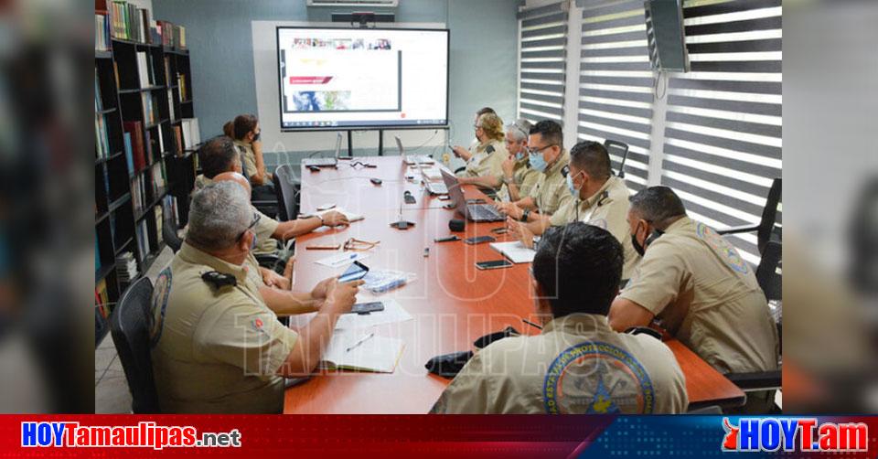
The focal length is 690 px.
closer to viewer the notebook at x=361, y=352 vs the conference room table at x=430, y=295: notebook
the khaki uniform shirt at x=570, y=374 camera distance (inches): 55
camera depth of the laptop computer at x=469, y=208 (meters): 3.28
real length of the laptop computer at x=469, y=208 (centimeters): 35
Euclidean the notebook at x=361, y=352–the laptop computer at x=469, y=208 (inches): 62
